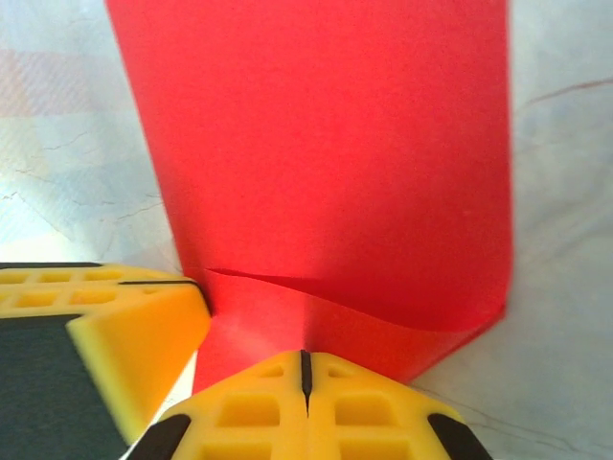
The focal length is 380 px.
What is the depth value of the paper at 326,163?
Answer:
3 inches
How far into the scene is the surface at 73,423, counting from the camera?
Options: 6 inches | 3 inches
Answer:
3 inches
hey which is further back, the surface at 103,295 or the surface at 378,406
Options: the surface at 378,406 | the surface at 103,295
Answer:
the surface at 103,295
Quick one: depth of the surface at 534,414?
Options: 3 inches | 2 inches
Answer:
3 inches
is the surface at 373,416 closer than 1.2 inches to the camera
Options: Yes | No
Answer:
No
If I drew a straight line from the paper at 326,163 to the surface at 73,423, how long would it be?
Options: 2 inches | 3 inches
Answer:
3 inches
